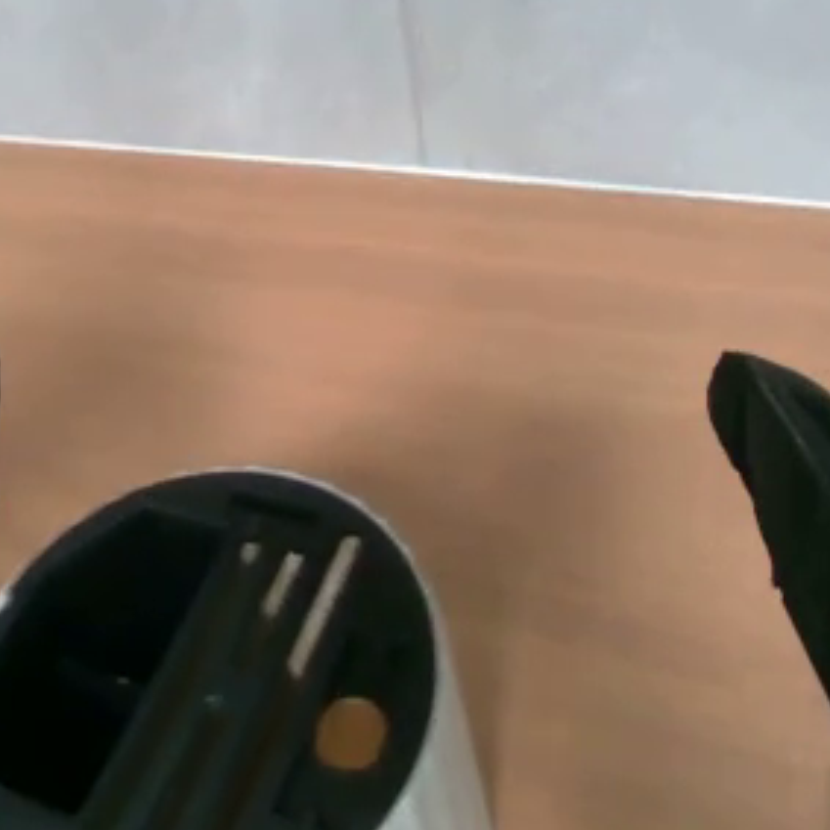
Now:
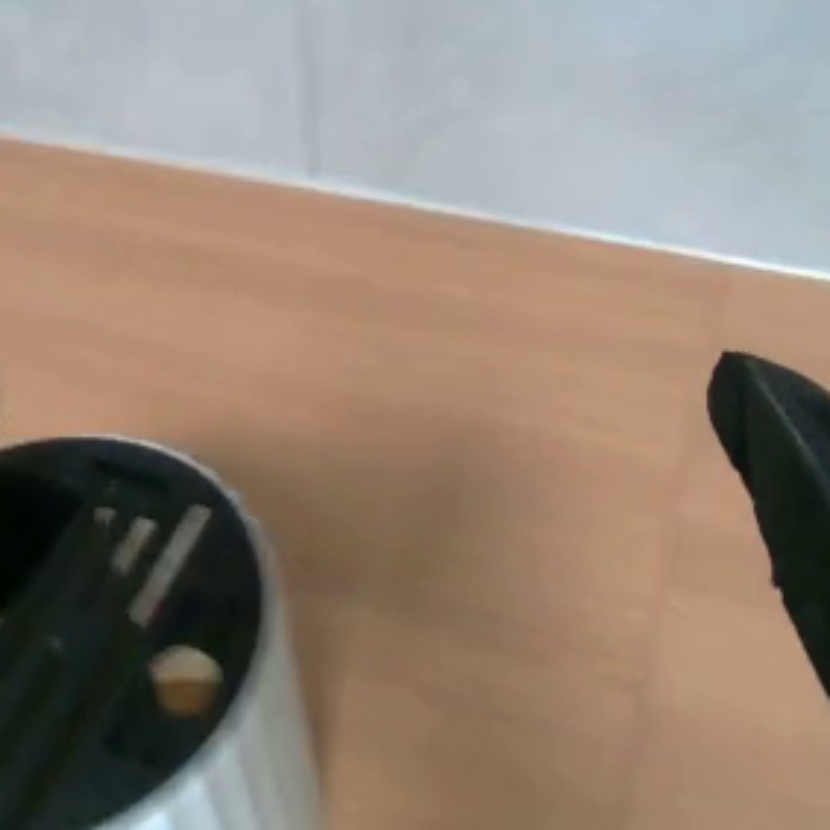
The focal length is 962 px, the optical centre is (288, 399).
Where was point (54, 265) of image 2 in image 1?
[167, 278]
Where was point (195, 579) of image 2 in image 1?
[352, 620]
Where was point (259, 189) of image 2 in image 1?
[369, 181]
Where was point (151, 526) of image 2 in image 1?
[297, 562]
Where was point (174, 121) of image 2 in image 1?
[277, 120]
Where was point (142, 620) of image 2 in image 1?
[298, 669]
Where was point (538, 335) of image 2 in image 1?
[682, 312]
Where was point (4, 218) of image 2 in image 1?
[114, 234]
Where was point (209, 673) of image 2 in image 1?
[375, 724]
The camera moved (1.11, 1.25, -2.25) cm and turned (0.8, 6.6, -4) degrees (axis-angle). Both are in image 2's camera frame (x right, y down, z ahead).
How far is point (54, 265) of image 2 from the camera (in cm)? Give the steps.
Match in image 1: (167, 278)
Lens distortion: small
With the camera's turn undone = (167, 278) rotated by (-0.8, -6.6, 4) degrees = (61, 277)
Shift in y = 277 − 265 = 12 px
Pixels from centre = 277 − 399 = -122 px
Depth = (focal length × move down − pixels from centre × move ahead) ÷ shift = (962 × 1.25 − (-122) × (-2.25)) ÷ 12 = (1202.5 − 274.5) ÷ 12 = 928 ÷ 12 = 77.3 cm
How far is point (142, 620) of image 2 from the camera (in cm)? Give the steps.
Match in image 1: (298, 669)
Lens distortion: small
With the camera's turn undone = (298, 669) rotated by (-0.8, -6.6, 4) degrees = (167, 682)
Shift in y = 682 − 620 = 62 px
Pixels from centre = 682 − 399 = 283 px
Depth = (focal length × move down − pixels from centre × move ahead) ÷ shift = (962 × 1.25 − 283 × (-2.25)) ÷ 62 = (1202.5 − (-636.75)) ÷ 62 = 1839.25 ÷ 62 = 29.7 cm
